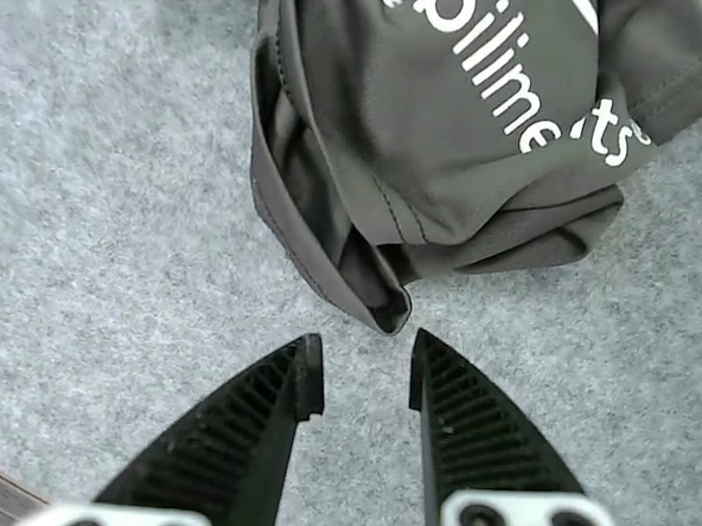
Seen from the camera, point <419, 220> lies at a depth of 15.3cm.
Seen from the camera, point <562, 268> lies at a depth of 21.8cm.
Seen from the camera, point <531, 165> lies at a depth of 15.4cm.
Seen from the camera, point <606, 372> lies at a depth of 23.0cm.
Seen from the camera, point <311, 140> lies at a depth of 16.1cm.
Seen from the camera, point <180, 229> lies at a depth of 21.7cm.
